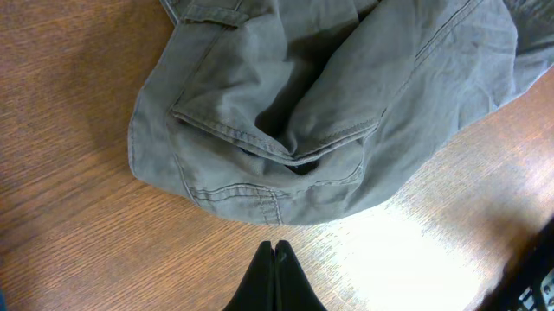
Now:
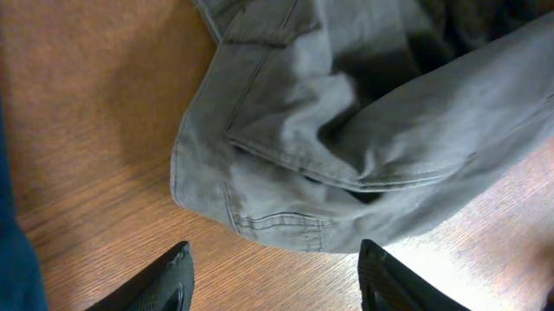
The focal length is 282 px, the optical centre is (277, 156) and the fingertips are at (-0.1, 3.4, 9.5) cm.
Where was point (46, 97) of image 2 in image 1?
out of view
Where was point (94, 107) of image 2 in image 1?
[48, 95]
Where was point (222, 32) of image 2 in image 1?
[179, 14]
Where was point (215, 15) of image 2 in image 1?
[174, 3]
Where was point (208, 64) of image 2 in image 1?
[165, 44]
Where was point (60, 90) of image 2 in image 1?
[8, 77]
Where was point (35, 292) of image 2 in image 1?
out of view
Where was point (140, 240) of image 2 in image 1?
[103, 230]
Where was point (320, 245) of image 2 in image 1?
[277, 217]
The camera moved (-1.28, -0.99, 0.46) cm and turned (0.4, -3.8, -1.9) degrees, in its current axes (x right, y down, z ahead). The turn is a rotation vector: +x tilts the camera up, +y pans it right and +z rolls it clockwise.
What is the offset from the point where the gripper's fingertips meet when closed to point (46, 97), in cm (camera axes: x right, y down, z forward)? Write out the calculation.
Same point in image 1: out of view, so can't triangulate
Depth: about 16.7 cm
Right of the camera: about -13.9 cm
Down from the camera: about -3.6 cm
From the fingertips = (right, down, depth) - fingertips = (-13.9, -3.6, 16.7) - (-0.1, 3.4, 9.5) = (-13.8, -7.0, 7.2) cm
Would closing now pinch that exact spot? no
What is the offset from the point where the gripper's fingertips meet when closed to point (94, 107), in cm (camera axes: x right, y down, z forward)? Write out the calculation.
Same point in image 1: (48, 95)
Lens distortion: small, but the shift is too small to rely on once the turn is undone
Depth: about 17.6 cm
Right of the camera: about -11.6 cm
Down from the camera: about -3.1 cm
From the fingertips = (right, down, depth) - fingertips = (-11.6, -3.1, 17.6) - (-0.1, 3.4, 9.5) = (-11.5, -6.5, 8.1) cm
Would closing now pinch that exact spot? no
